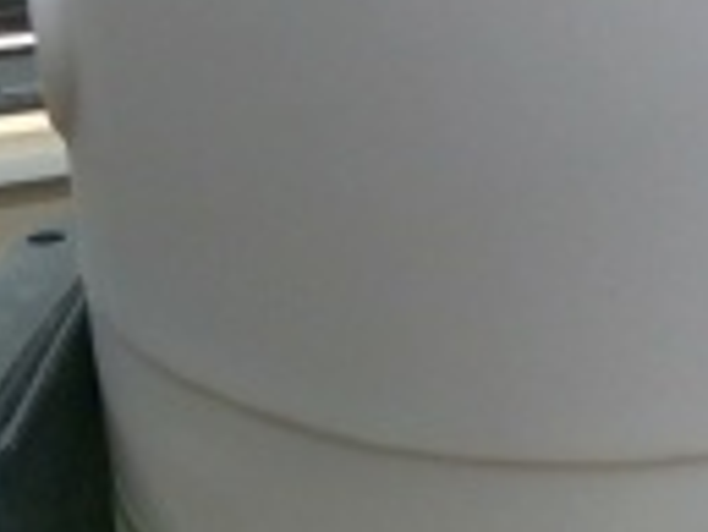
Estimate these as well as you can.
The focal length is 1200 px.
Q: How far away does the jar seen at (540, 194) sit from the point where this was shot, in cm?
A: 5 centimeters.
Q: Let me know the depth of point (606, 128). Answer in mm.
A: 53 millimeters.
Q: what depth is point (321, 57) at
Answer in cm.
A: 5 centimeters.
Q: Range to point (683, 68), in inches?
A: 2 inches.
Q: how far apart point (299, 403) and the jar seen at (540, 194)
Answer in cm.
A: 2 centimeters.
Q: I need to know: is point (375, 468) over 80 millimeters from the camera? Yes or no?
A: No.
